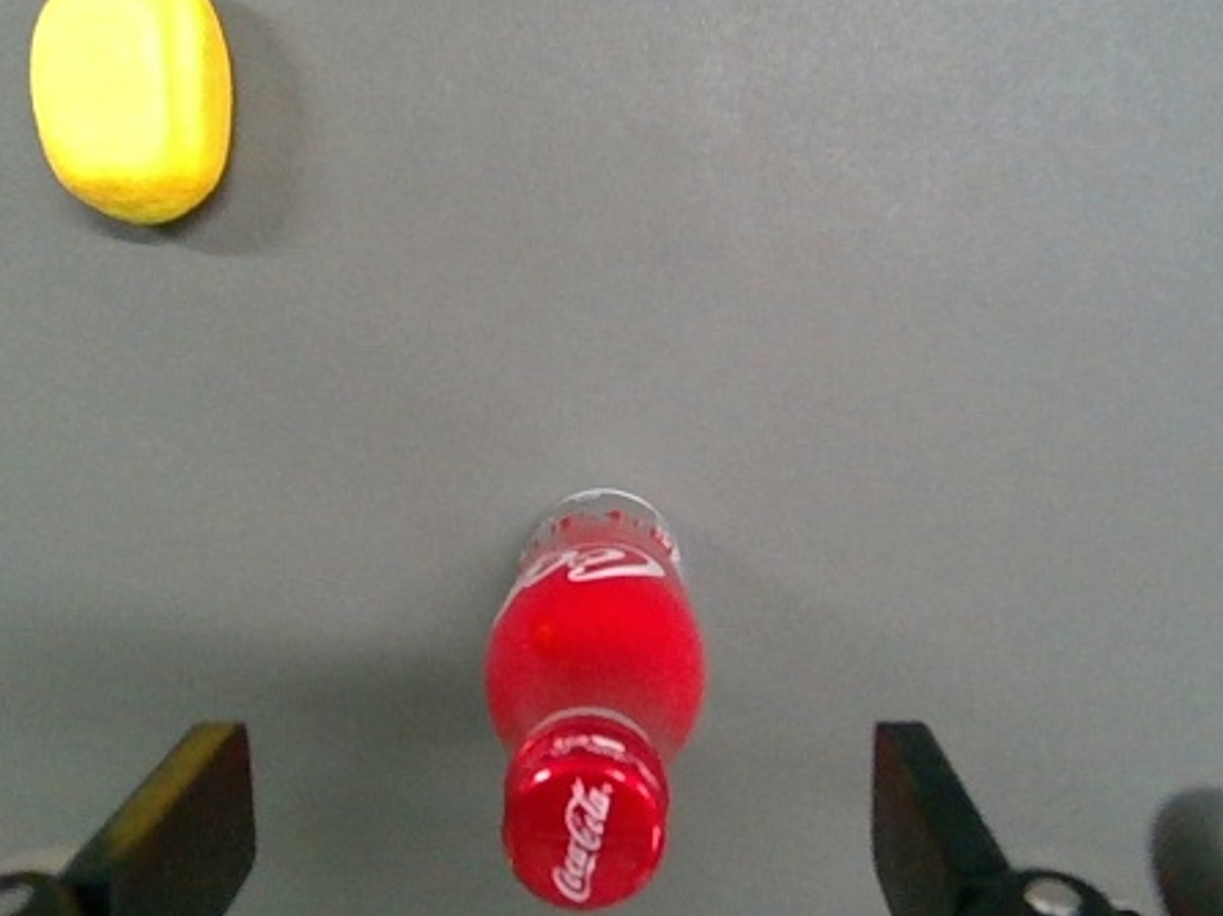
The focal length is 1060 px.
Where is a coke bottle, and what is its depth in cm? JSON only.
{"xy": [593, 651], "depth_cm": 21.0}
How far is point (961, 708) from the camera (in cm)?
35.3
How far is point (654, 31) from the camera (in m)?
0.34
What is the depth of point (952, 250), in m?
0.34
